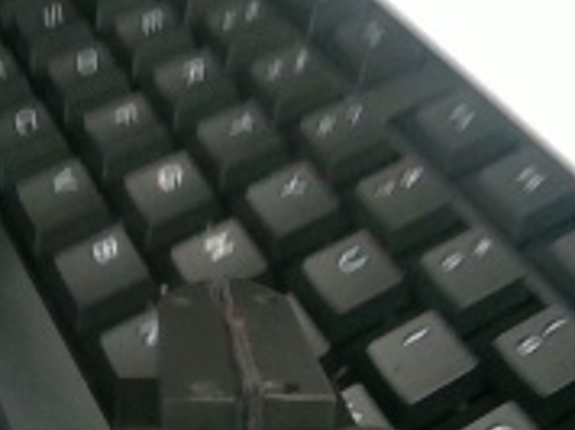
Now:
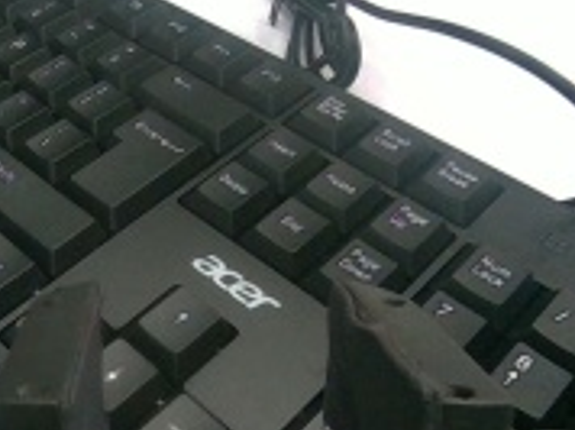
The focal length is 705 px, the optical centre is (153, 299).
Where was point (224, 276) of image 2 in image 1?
out of view
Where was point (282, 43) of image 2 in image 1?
out of view
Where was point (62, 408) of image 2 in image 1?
on the gripper
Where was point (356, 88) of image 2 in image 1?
out of view
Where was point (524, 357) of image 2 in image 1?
out of view
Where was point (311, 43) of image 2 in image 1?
out of view
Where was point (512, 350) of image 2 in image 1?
out of view
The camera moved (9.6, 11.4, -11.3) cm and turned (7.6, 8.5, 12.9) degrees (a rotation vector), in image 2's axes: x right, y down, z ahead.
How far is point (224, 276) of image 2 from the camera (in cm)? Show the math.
Match in image 1: out of view, so can't triangulate
Depth by eye ≈ 16.3 cm
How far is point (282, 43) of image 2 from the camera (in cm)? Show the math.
Match in image 1: out of view, so can't triangulate
Depth by eye ≈ 25.4 cm
